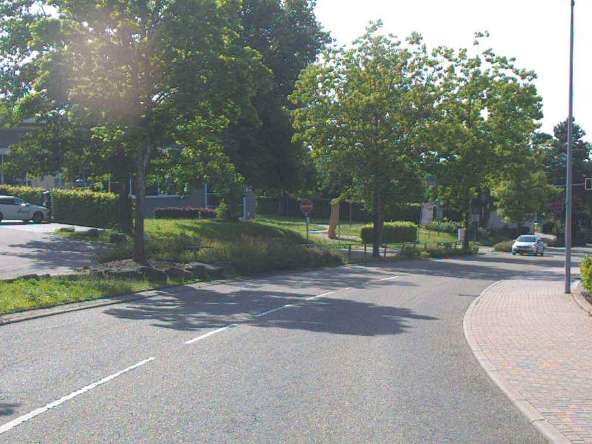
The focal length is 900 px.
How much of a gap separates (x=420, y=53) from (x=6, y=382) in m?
39.6

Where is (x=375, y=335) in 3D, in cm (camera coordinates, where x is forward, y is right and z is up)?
(1460, 127, -175)

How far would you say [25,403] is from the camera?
817 centimetres

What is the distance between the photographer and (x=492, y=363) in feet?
37.1

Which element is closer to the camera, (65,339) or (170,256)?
(65,339)

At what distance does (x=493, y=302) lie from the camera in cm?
2193

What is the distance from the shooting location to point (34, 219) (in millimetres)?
54926

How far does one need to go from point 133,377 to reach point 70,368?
102cm

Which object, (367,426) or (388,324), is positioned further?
(388,324)

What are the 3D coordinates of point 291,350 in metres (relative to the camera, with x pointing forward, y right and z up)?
(12.40, -0.07, -1.69)

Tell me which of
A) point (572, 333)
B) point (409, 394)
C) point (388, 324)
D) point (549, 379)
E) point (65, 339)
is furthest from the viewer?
point (388, 324)

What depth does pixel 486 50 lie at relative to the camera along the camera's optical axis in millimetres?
61241

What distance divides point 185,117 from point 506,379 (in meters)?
17.1

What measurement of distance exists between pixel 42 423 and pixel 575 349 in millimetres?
7972

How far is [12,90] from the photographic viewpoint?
39690 millimetres

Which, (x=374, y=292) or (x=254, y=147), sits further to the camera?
(x=254, y=147)

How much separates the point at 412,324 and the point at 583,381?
689cm

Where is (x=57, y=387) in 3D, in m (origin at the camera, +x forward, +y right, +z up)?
(9.11, -2.44, -1.62)

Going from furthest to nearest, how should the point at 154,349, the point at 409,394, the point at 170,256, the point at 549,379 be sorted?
the point at 170,256 > the point at 154,349 > the point at 549,379 > the point at 409,394

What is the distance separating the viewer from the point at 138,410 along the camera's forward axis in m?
7.96

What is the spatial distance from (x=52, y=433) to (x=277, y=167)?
52929mm

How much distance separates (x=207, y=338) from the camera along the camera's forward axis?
13653 millimetres

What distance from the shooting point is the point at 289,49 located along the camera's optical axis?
196 feet
